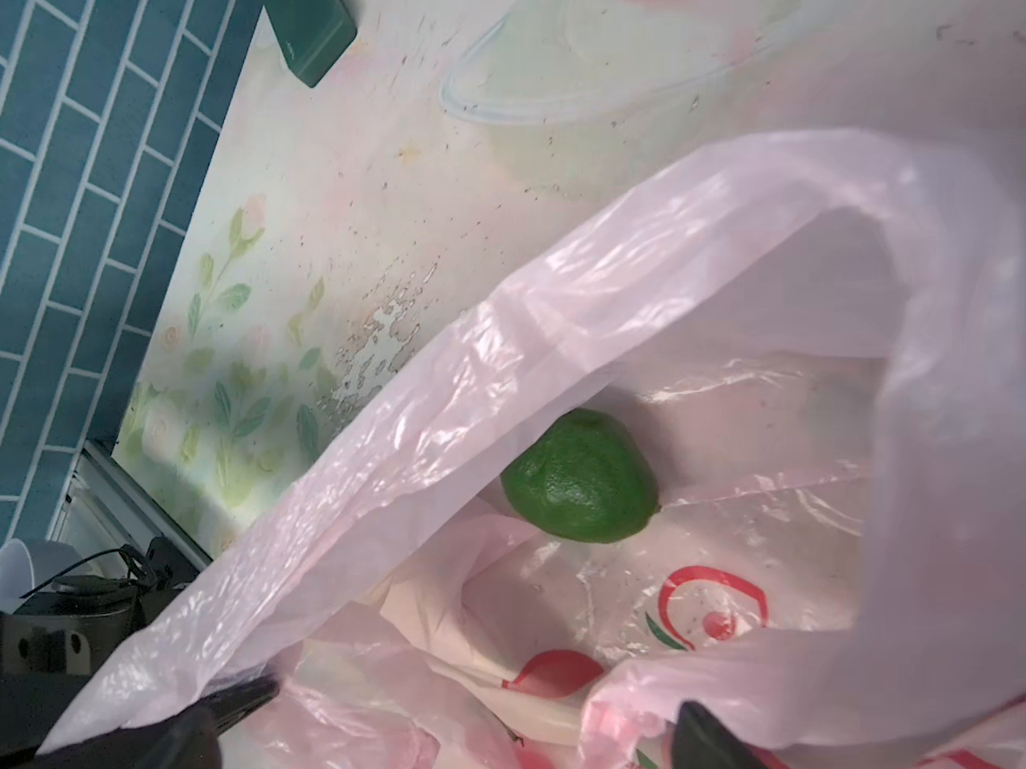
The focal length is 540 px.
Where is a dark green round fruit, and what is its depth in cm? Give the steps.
Position in the image: (581, 485)
Edges: (541, 529), (633, 442)
Size in pixels = sqrt((633 - 541)^2 + (529 - 442)^2) = 127 px
Real size ≈ 6.2 cm
Depth = focal length * real size / size in pixels = 540 * 6.2 / 127 = 26.4 cm
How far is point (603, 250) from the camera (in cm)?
10.3
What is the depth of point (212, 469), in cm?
52.1
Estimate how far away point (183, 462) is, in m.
0.55
